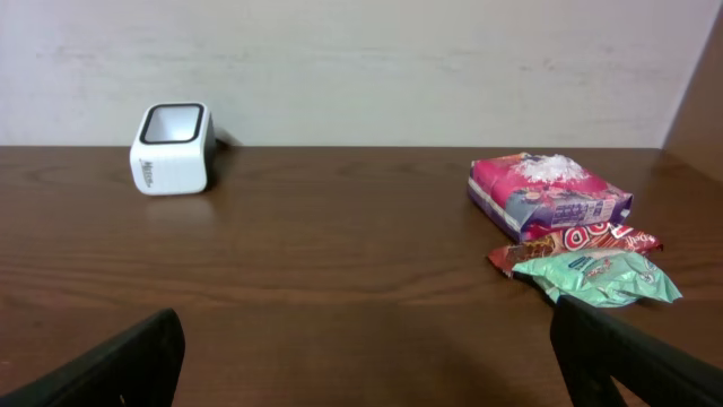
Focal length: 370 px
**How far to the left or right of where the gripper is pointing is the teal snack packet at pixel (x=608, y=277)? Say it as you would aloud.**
two hundred eleven millimetres right

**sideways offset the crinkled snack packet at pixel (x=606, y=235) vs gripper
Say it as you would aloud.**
two hundred fifty-one millimetres right

